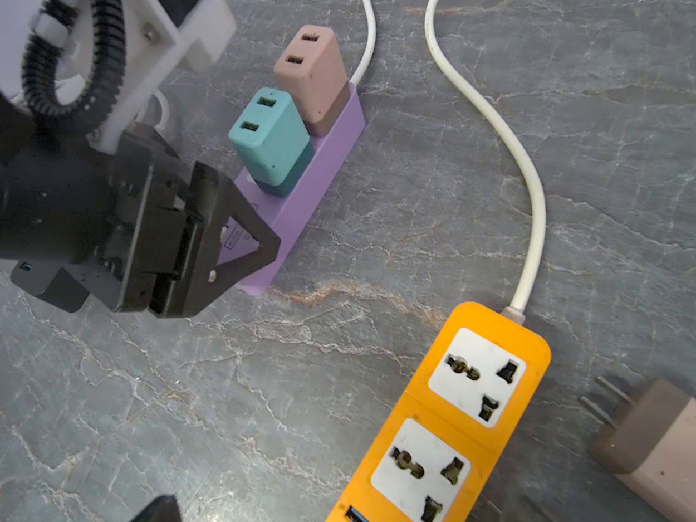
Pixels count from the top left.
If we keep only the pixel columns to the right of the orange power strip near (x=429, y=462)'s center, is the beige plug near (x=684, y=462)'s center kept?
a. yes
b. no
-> a
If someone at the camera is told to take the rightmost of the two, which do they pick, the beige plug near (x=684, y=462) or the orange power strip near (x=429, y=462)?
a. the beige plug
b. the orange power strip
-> a
